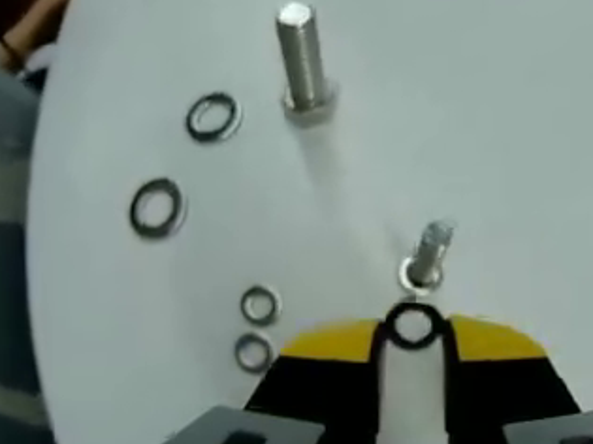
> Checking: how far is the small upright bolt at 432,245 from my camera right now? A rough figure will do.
13 centimetres
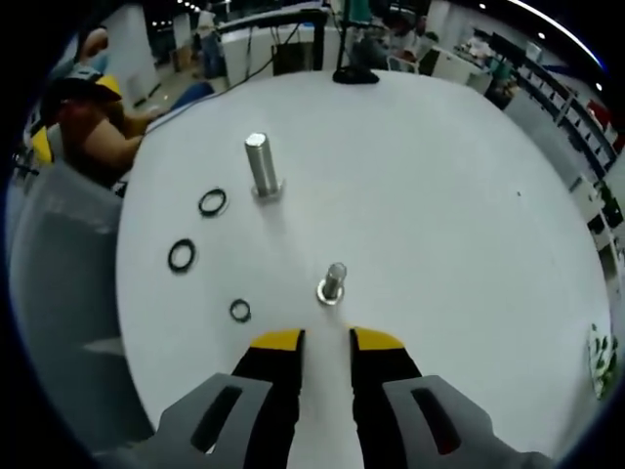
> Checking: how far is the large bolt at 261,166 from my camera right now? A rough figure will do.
16 centimetres
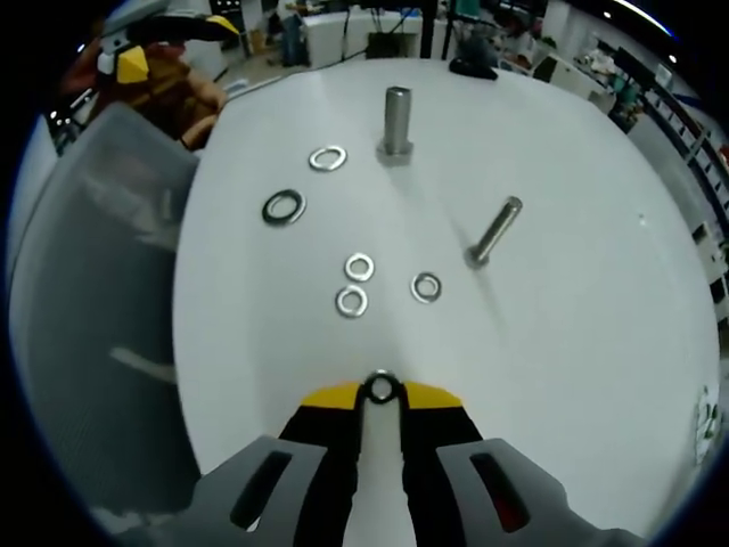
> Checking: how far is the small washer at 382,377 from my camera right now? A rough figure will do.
12 centimetres
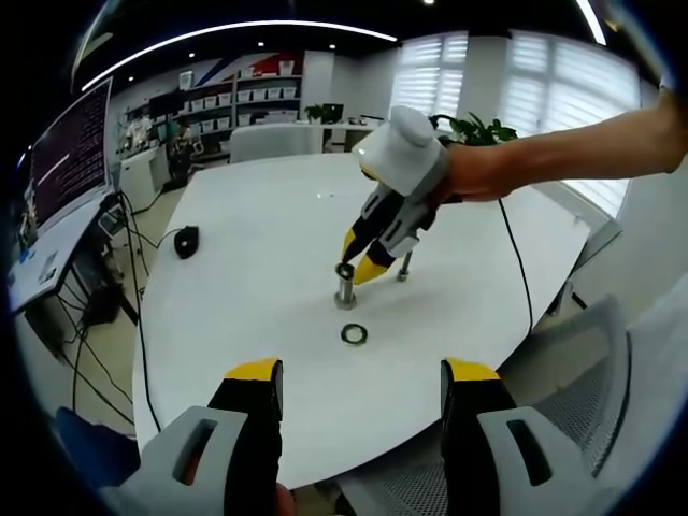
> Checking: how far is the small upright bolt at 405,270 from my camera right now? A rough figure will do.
38 centimetres
